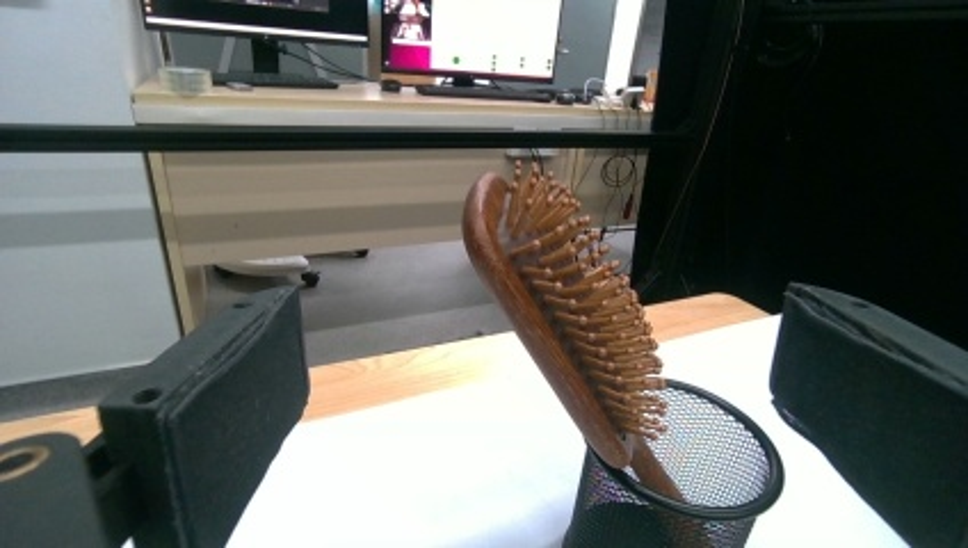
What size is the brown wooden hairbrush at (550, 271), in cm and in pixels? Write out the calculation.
Physical span ≈ 12.3 cm
Edges: (487, 174), (655, 435)
Span in the image = √((655 − 487)² + (435 − 174)²) = 310 px
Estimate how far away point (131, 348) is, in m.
1.244
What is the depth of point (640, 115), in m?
1.605
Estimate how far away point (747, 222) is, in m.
1.462
